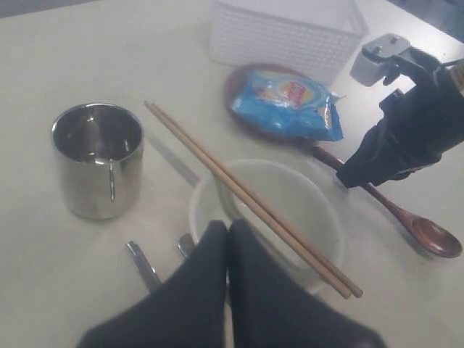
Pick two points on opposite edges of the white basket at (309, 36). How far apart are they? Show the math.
Physical size ≈ 21.3 cm
Opposite edges: (210, 42), (359, 42)
Size in the image = 359 - 210 = 149 px
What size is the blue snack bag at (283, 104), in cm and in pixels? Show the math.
Physical size ≈ 12.3 cm
Opposite edges: (236, 97), (336, 113)
Size in the image = √((336 - 236)² + (113 - 97)²) = 101 px
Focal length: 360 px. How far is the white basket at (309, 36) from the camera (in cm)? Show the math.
Depth = focal length · physical size / size in the image = 360 · 21.3 / 149 = 51.5 cm
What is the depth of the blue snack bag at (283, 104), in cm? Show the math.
Depth = focal length · physical size / size in the image = 360 · 12.3 / 101 = 43.8 cm
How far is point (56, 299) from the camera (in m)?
0.285
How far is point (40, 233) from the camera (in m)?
0.320
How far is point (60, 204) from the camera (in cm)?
34.3
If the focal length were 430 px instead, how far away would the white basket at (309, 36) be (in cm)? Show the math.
Depth = focal length · physical size / size in the image = 430 · 21.3 / 149 = 61.5 cm
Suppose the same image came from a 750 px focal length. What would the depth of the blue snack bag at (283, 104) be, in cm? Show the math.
Depth = focal length · physical size / size in the image = 750 · 12.3 / 101 = 91.3 cm
